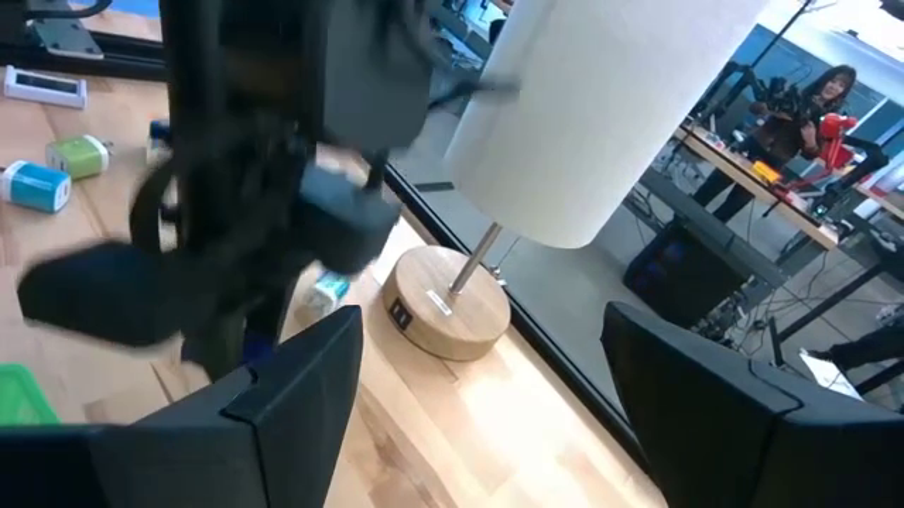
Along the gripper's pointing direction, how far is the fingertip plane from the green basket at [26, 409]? About 0.10 meters.
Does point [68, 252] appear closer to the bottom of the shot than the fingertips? No.
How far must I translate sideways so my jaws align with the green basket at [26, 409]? Left: 0.23 meters.
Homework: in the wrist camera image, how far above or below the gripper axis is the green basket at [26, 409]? Down: 0.11 meters.
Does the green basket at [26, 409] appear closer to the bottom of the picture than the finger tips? Yes.
